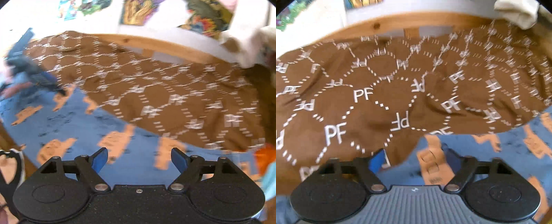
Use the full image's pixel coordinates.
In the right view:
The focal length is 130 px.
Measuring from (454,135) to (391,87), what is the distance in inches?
5.26

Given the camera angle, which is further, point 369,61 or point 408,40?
point 408,40

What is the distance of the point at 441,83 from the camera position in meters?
0.26

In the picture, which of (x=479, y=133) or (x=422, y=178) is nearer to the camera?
(x=422, y=178)

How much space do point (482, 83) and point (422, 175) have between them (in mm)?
210

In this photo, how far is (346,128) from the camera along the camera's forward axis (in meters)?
0.17

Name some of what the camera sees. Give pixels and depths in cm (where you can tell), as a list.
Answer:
- pants [491,155]: 16.6 cm
- pale folded cloth [520,12]
- brown patterned bedspread [379,96]: 20.4 cm

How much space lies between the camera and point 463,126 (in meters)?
0.21

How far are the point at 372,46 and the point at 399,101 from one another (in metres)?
0.18

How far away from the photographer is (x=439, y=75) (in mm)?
275

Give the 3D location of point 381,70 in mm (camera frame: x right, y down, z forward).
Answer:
(-74, -107, 259)

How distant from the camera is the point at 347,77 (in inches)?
8.64

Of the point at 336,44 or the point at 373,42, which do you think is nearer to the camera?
the point at 336,44

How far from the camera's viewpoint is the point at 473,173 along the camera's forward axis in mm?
68

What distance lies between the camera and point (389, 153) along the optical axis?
0.19 m

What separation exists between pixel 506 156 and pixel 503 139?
3.0cm

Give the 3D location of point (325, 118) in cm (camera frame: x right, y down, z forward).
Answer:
(-13.4, -0.2, 15.7)

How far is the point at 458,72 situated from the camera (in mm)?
263
